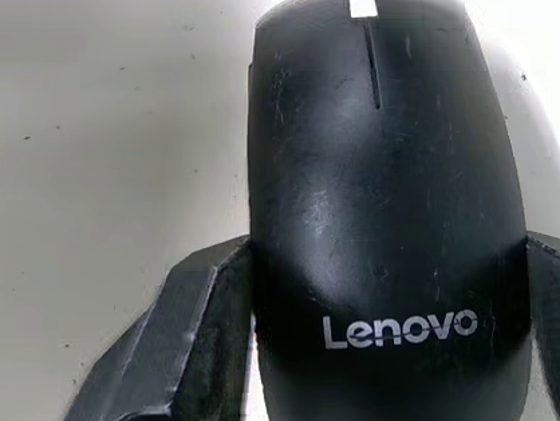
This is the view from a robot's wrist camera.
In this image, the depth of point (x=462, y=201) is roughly 8.8 cm.
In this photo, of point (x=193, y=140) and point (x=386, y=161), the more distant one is point (x=193, y=140).
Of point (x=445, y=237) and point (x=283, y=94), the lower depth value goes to point (x=445, y=237).
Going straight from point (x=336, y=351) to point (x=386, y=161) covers 3.3 cm.
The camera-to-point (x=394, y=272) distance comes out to 8.2 cm.
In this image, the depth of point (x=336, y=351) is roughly 8.2 cm.
